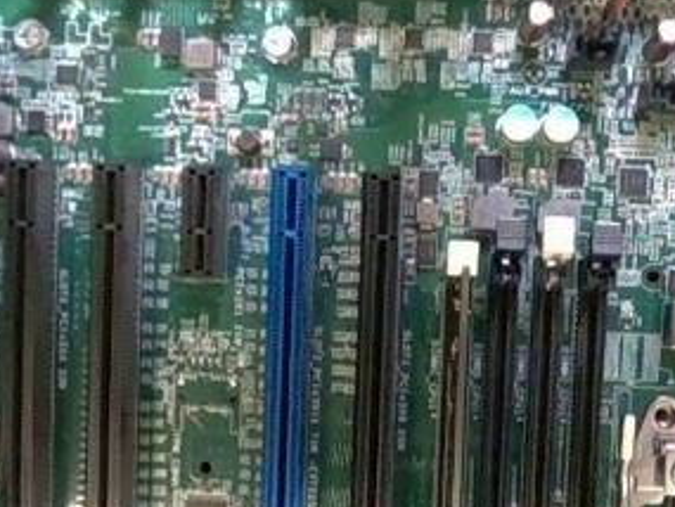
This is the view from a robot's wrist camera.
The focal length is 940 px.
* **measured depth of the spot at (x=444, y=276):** 21 centimeters
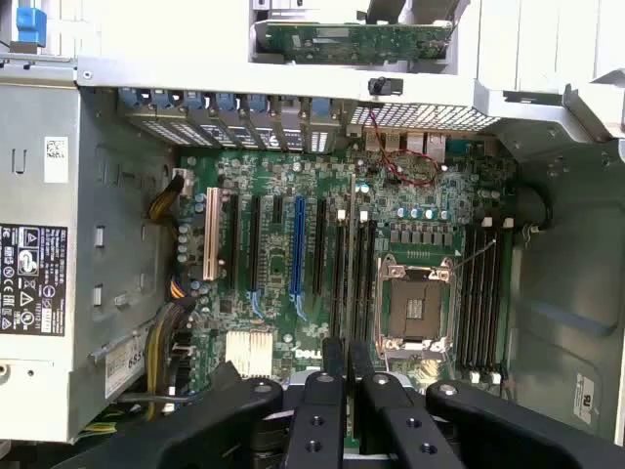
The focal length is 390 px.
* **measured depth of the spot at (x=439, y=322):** 37 centimeters
